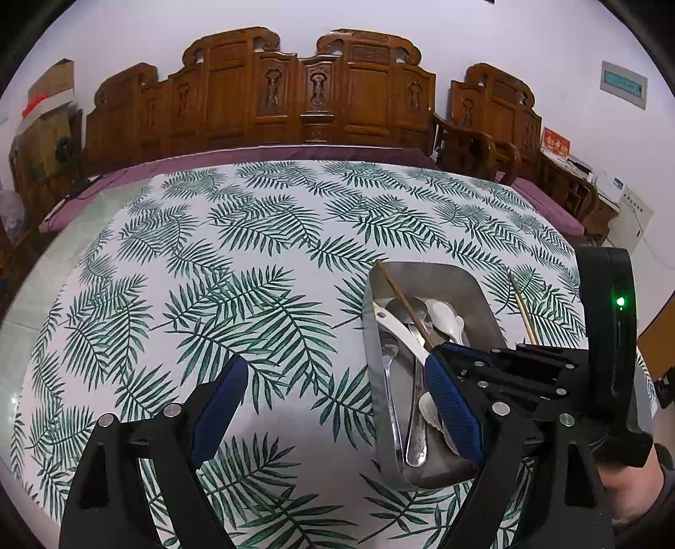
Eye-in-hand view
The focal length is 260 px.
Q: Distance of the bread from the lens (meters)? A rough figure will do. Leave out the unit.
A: bread not found
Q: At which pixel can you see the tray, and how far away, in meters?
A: <450, 283>, 0.27 m
